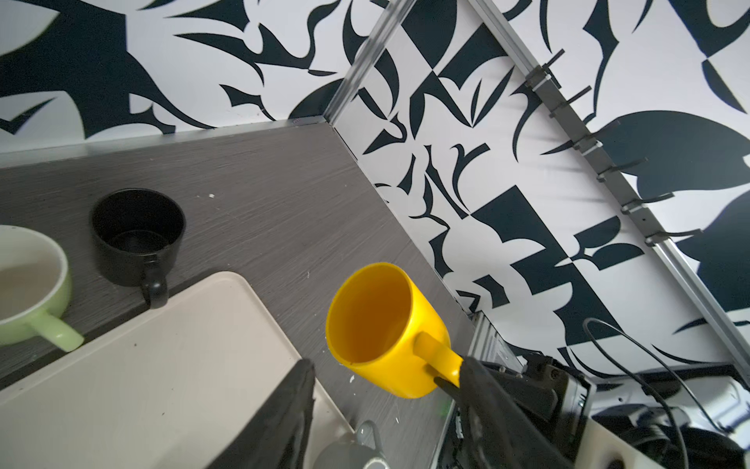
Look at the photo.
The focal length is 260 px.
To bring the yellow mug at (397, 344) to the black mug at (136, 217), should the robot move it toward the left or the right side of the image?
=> Left.
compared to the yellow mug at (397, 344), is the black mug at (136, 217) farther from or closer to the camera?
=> Farther.
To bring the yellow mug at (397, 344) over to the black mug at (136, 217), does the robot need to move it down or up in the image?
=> Up.
